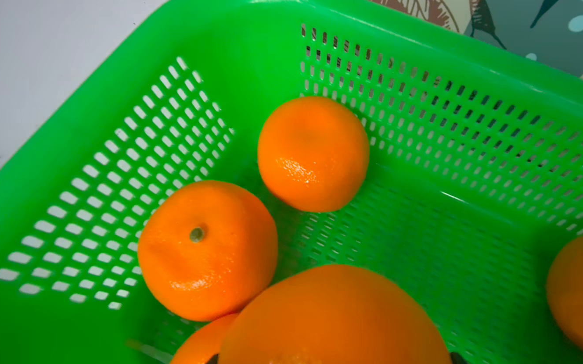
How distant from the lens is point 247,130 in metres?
0.241

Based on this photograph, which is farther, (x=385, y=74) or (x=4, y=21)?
(x=4, y=21)

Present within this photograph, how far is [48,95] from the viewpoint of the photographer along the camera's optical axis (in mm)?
294

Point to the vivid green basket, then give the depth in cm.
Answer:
[372, 27], 16.9 cm

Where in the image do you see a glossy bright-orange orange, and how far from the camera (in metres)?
(334,327), 0.070 metres

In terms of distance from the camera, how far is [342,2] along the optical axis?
0.575ft

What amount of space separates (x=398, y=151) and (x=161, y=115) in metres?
0.157

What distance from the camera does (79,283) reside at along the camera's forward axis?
17.1cm

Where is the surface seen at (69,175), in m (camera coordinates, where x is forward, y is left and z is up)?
(0.153, 0.100, 0.002)

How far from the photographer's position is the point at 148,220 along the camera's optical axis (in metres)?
0.194

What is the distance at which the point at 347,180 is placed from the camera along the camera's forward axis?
7.07 inches

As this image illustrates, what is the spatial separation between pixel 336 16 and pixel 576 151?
0.157 m

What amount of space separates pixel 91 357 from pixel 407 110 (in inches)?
9.00

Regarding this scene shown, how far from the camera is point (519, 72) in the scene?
0.472 ft

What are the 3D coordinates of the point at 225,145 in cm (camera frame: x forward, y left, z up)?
(23.4, 4.7, 2.5)

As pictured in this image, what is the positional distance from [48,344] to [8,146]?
187 mm

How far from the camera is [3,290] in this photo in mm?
143

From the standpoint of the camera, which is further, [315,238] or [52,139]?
[315,238]
